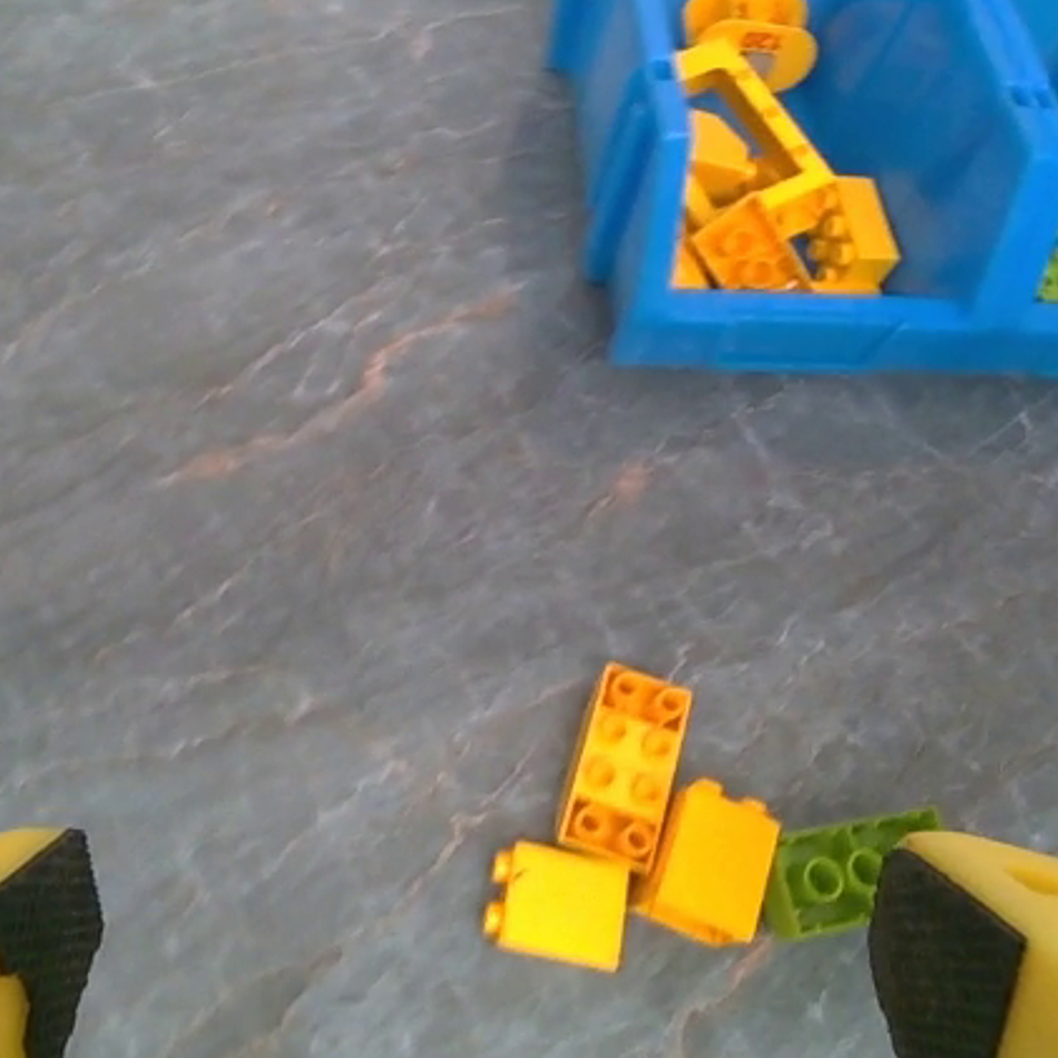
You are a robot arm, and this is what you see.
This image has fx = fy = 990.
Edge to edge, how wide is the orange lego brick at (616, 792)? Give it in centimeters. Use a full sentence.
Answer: The breadth of the orange lego brick at (616, 792) is about 3.3 centimetres.
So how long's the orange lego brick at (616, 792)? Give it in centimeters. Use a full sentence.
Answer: The physical length of the orange lego brick at (616, 792) comes to roughly 6.3 centimetres.
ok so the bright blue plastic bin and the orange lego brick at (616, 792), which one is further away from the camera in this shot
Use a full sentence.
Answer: Of the bright blue plastic bin and the orange lego brick at (616, 792), the one sitting further away is the bright blue plastic bin.
